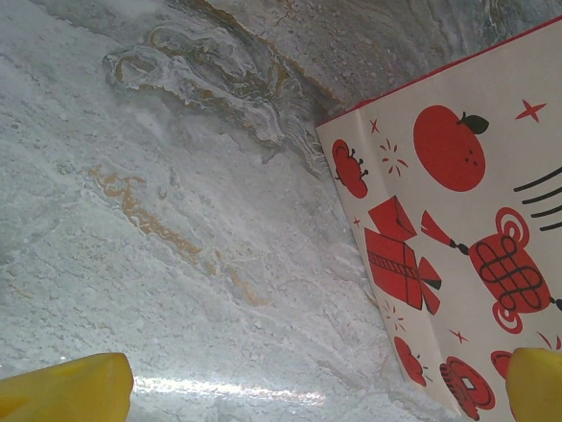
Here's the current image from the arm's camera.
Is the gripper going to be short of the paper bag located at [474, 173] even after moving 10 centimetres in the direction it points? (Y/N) N.
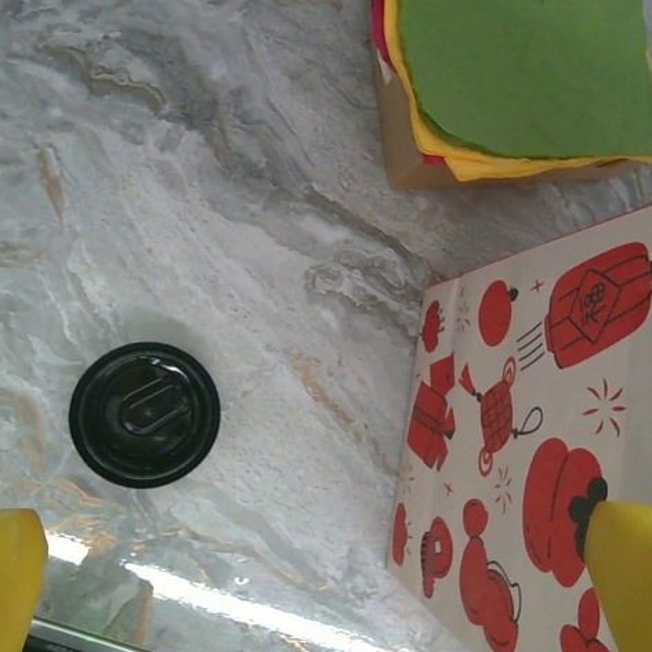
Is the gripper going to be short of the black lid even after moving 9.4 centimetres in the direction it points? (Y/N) Y.
